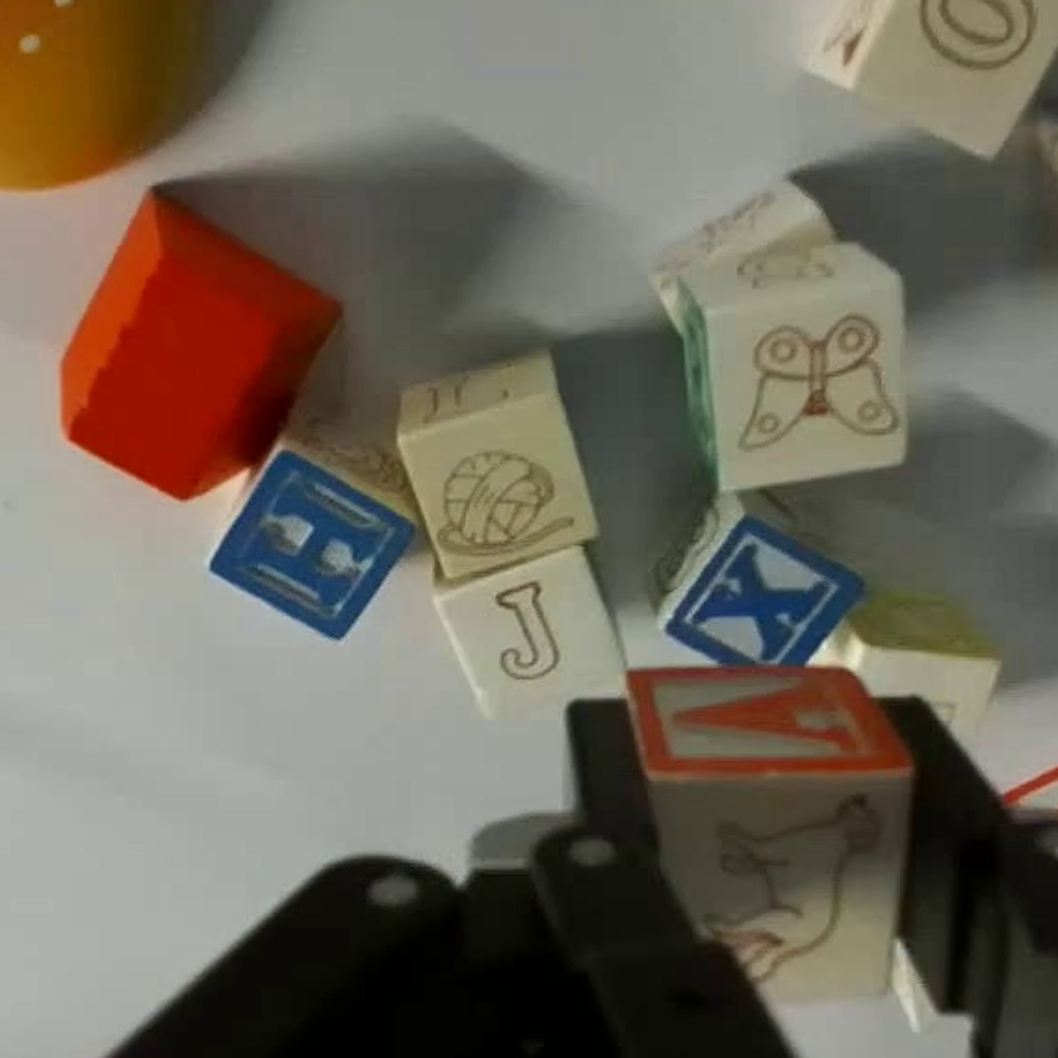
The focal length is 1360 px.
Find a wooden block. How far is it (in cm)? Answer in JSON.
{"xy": [206, 325], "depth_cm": 23.0}
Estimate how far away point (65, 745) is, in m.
0.31
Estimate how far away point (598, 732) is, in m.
0.16
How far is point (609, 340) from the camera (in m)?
0.27
